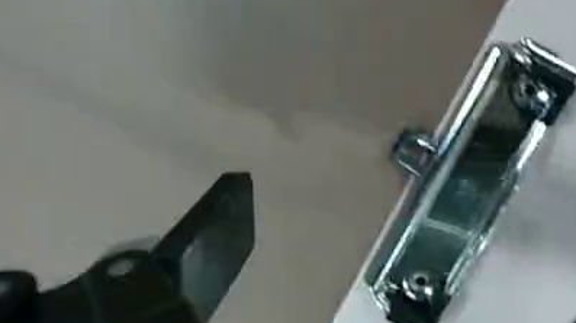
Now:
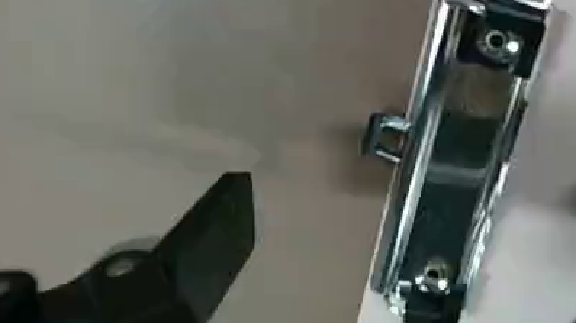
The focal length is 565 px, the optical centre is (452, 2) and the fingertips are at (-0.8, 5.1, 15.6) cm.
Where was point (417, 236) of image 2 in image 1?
[415, 247]
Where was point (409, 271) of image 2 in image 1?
[400, 275]
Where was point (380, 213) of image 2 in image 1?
[384, 219]
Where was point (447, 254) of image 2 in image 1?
[437, 267]
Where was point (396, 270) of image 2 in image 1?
[390, 271]
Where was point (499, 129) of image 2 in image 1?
[514, 165]
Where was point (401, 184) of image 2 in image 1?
[413, 196]
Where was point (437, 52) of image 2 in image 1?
[480, 88]
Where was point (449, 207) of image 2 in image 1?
[450, 226]
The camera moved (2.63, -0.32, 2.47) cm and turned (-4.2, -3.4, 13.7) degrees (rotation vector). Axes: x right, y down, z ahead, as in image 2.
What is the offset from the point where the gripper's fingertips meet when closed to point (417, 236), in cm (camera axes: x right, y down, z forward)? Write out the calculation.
In image 1: (415, 247)
Lens distortion: small
With the camera's turn undone = (415, 247) rotated by (4.2, 3.4, -13.7) degrees = (501, 198)
Parallax in x = 501 - 417 = 84 px
Pixels from centre = 501 - 452 = 49 px
Depth = (focal length * move right - pixels from centre * move ahead) / parallax = (565 * 2.63 - 49 * 2.47) / 84 = (1485.95 - 121.03) / 84 = 1364.92 / 84 = 16.2 cm
Right of the camera = (x - centre x) * depth / focal length = (417 - 452) * 16.2 / 565 = -1.0 cm
Down from the camera = (y - centre y) * depth / focal length = (236 - 2) * 16.2 / 565 = 6.7 cm
From the fingertips = (right, down, depth) - fingertips = (-1.0, 6.7, 16.2) - (-0.8, 5.1, 15.6) = (-0.2, 1.6, 0.6) cm
Between the fingers? no
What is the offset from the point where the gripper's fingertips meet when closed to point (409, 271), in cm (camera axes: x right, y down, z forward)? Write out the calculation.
In image 1: (400, 275)
Lens distortion: small
With the camera's turn undone = (400, 275) rotated by (4.2, 3.4, -13.7) degrees = (494, 226)
Parallax in x = 494 - 409 = 85 px
Pixels from centre = 494 - 452 = 42 px
Depth = (focal length * move right - pixels from centre * move ahead) / parallax = (565 * 2.63 - 42 * 2.47) / 85 = (1485.95 - 103.74) / 85 = 1382.21 / 85 = 16.3 cm
Right of the camera = (x - centre x) * depth / focal length = (409 - 452) * 16.3 / 565 = -1.2 cm
Down from the camera = (y - centre y) * depth / focal length = (271 - 2) * 16.3 / 565 = 7.8 cm
From the fingertips = (right, down, depth) - fingertips = (-1.2, 7.8, 16.3) - (-0.8, 5.1, 15.6) = (-0.4, 2.7, 0.7) cm
Between the fingers? no
